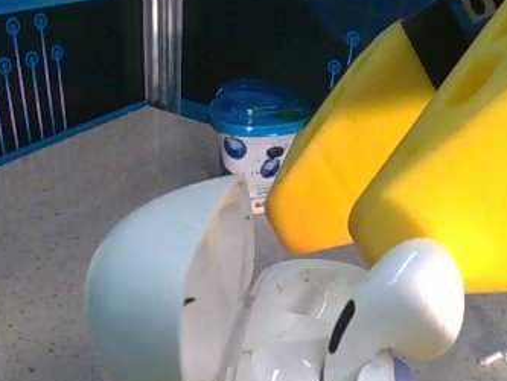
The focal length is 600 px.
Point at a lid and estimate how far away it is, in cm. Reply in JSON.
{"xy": [168, 281], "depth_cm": 6.1}
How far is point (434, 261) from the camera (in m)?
0.070
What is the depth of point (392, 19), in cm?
68.9
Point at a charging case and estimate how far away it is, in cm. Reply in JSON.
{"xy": [195, 339], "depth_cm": 6.4}
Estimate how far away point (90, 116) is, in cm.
77.4
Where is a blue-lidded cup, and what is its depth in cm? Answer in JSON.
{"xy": [259, 115], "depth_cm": 53.1}
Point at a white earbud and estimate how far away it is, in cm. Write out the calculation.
Location: (408, 308)
Opposite edges: (334, 331), (461, 284)
Apparent span = √((461 − 334)² + (331 − 284)²) = 135 px
Physical span ≈ 1.6 cm
Distance = focal length × physical span ÷ apparent span = 600 × 1.6 ÷ 135 = 7.1 cm
